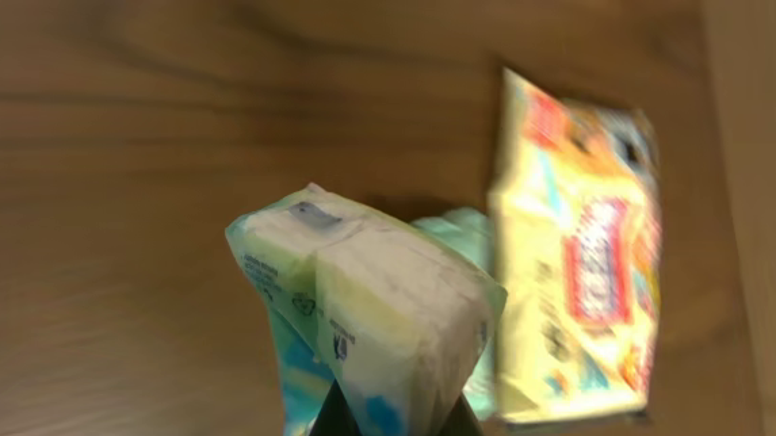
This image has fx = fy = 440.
Tip to tip, the yellow snack bag measures about 18.9 centimeters.
The camera's distance to the yellow snack bag comes out to 26.0 centimeters.
